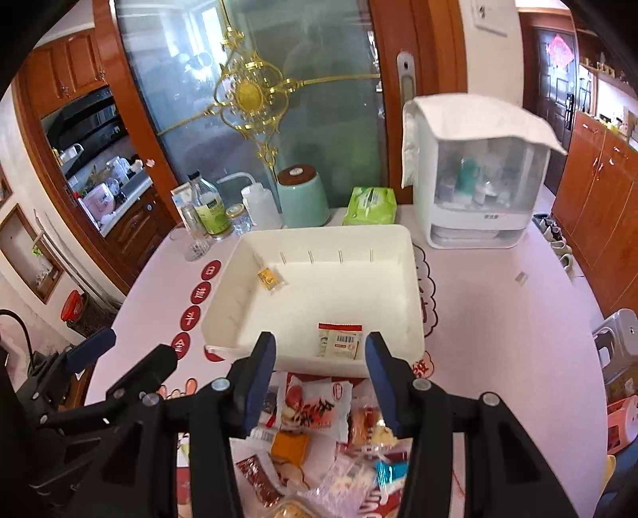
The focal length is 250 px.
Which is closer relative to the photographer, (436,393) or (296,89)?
(436,393)

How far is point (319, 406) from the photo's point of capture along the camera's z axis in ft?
0.859

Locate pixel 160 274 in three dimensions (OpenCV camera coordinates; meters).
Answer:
(-0.446, 0.001, 0.579)

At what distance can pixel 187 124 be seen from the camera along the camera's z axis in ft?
1.578

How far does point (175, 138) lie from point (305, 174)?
0.404 m

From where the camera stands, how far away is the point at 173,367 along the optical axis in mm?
114

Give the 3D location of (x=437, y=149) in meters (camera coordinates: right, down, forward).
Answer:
(0.177, -0.189, 0.303)

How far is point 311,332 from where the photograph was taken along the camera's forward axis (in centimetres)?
39.1

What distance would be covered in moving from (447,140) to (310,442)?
1.508 ft

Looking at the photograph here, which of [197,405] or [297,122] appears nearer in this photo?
[197,405]

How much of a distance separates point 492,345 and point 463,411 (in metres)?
0.346

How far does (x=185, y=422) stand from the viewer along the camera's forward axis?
2.39 inches

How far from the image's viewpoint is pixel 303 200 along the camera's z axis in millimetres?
507

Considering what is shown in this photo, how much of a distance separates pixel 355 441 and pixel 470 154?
46.2 centimetres

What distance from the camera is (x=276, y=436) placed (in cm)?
27.3

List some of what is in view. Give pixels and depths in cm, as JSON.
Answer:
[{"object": "white tray", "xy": [414, 279], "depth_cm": 33.2}, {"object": "white-and-red packet", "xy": [339, 339], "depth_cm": 36.2}, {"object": "small yellow packet", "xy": [270, 279], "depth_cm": 46.2}]

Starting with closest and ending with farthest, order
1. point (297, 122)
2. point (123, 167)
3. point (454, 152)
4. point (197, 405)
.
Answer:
point (197, 405), point (454, 152), point (297, 122), point (123, 167)

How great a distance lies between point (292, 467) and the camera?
0.254 metres
